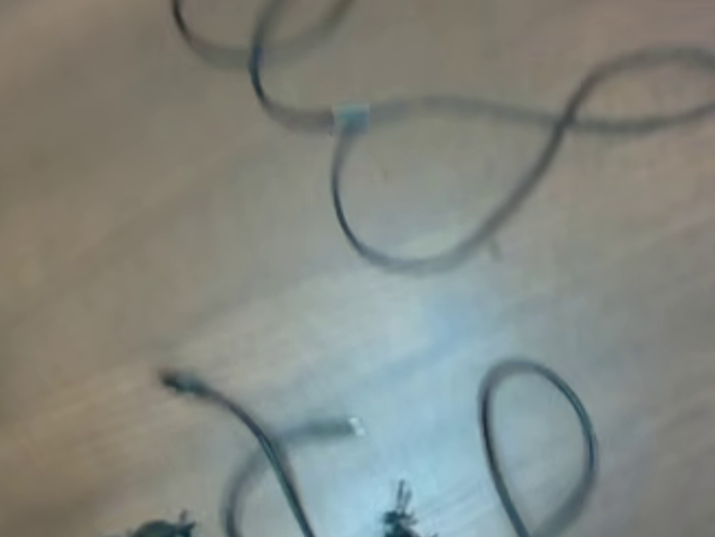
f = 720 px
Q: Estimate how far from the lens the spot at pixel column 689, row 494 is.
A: Roughly 42.2 cm from the viewpoint.
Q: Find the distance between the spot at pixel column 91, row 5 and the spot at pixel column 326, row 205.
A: 29.1 cm or so.
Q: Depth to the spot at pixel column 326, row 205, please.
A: The depth is 51.3 cm.
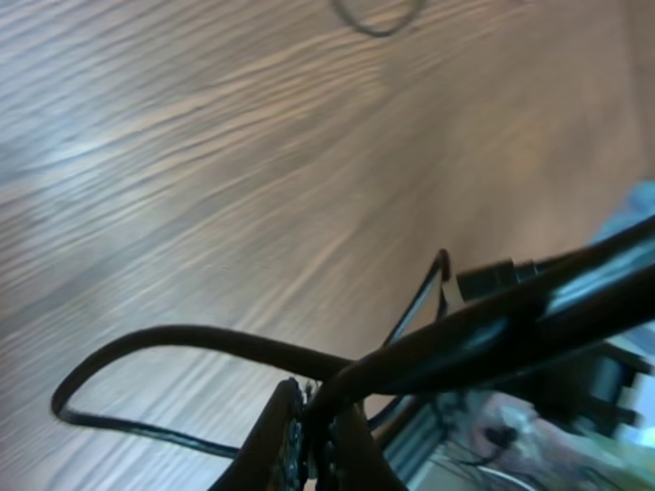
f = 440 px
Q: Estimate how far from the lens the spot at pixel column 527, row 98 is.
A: Roughly 56.5 cm from the viewpoint.
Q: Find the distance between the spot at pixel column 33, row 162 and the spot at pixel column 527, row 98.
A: 54.4 cm or so.
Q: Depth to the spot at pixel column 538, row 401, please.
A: The depth is 40.5 cm.
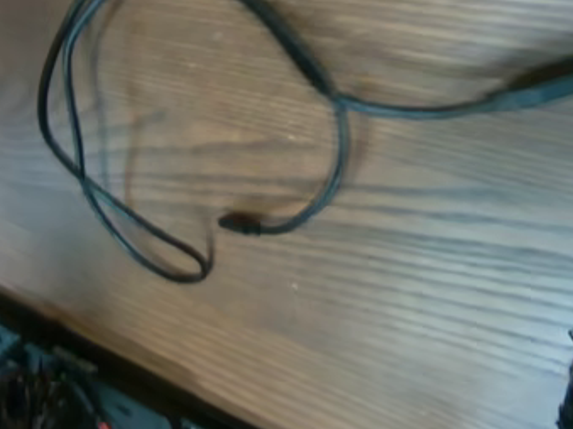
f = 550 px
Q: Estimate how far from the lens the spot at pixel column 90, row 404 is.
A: Roughly 41.9 cm from the viewpoint.
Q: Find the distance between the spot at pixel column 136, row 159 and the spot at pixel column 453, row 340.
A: 20.3 cm or so.
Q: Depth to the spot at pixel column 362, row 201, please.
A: The depth is 25.1 cm.
